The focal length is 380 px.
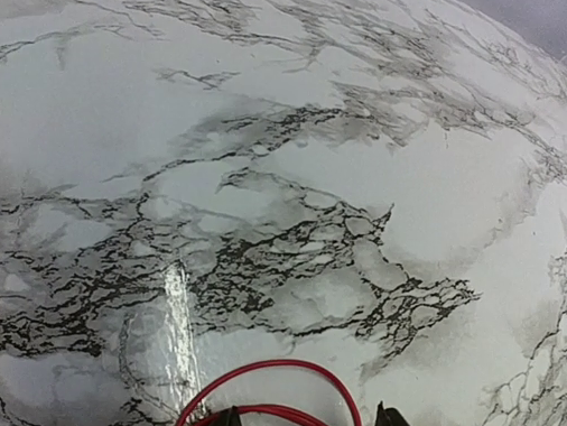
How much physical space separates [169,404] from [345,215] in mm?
93

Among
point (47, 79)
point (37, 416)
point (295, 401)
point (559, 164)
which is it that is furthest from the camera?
point (559, 164)

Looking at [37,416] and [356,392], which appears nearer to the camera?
[37,416]

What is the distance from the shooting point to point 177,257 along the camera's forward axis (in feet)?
0.376

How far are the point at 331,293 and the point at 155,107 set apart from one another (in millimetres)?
96

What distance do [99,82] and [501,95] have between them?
0.286 m

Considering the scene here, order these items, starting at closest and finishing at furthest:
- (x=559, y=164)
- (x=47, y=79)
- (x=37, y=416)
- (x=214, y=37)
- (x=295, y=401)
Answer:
(x=37, y=416) → (x=295, y=401) → (x=47, y=79) → (x=214, y=37) → (x=559, y=164)

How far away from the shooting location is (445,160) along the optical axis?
188mm

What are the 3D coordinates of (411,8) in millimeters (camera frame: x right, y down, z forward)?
(107, -176, 279)

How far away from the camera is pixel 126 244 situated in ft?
0.362

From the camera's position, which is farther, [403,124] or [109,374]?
[403,124]

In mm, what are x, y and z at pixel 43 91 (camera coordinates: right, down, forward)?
(-94, -48, 123)

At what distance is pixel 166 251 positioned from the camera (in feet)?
0.374

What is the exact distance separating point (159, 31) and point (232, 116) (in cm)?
6.1

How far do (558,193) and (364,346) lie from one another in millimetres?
218

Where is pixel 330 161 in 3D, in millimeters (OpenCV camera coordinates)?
(19, -21, 156)

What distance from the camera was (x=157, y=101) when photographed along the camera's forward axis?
0.140 metres

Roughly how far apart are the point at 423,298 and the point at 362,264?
3.0 cm

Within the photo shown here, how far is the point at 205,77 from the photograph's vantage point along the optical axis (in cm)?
15.4

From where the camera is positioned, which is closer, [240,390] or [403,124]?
[240,390]

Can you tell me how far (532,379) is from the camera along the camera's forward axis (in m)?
0.142

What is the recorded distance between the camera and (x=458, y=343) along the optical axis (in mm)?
136

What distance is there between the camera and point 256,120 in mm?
152
